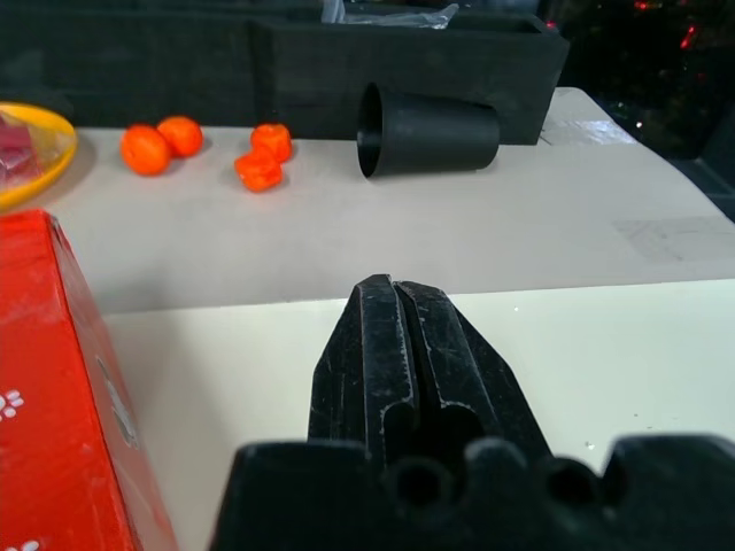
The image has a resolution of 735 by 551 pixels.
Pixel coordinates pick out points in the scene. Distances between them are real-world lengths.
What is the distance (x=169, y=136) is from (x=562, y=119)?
0.42m

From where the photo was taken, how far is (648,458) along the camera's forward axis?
0.141 ft

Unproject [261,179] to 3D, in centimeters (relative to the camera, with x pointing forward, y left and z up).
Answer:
(36.7, 7.8, 7.8)

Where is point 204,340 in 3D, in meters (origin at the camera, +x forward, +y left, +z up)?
(0.218, 0.073, -0.031)

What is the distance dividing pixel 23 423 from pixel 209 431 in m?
0.07

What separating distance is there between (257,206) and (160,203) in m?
0.07

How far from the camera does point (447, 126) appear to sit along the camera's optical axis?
37.1 cm

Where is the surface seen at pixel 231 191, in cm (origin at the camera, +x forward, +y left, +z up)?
(36.9, 10.3, 6.9)

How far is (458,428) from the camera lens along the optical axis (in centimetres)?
6.0

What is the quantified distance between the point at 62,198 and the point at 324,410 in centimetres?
36.7

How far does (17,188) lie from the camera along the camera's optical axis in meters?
0.34

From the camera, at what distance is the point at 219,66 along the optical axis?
394mm

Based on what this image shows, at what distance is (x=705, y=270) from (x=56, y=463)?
0.40 m

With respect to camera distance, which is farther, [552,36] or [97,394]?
[552,36]

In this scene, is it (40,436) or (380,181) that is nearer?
(40,436)

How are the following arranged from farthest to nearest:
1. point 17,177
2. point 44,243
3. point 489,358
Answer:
point 17,177
point 44,243
point 489,358

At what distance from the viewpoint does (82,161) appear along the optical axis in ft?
1.25

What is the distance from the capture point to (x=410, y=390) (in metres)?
0.06

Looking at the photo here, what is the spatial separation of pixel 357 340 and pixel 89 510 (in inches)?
3.39

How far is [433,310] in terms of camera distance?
3.06 inches

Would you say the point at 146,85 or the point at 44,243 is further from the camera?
the point at 146,85

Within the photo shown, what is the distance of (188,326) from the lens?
8.79 inches

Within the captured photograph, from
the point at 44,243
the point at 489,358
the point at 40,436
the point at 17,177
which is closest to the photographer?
the point at 489,358
